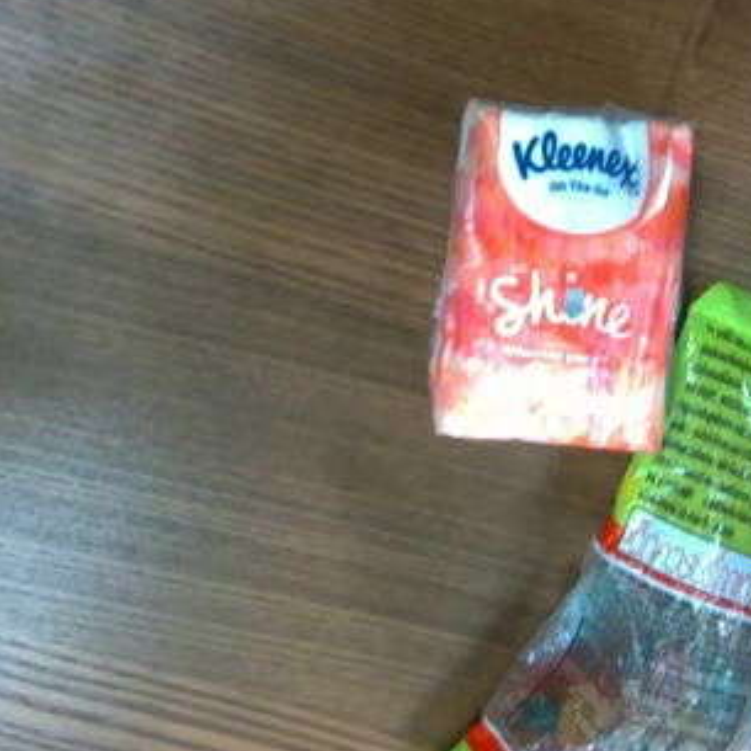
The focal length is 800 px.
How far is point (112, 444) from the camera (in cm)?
21.5
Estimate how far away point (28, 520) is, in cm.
21.9
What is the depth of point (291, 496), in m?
0.219
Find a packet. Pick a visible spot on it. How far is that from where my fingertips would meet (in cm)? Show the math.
Where the fingertips would meet: at (382, 652), depth ≈ 9.5 cm
Packet: at (572, 180), depth ≈ 17.0 cm
Ahead = object depth - fingertip depth = 17.0 - 9.5 = 7.5 cm
Right of the fingertips ≈ 4.0 cm
Down from the fingertips ≈ -7.4 cm
Straight-line distance = sqrt(ahead^2 + right^2 + down^2) = sqrt(7.5^2 + 4.0^2 + (-7.4)^2) = 11.3 cm
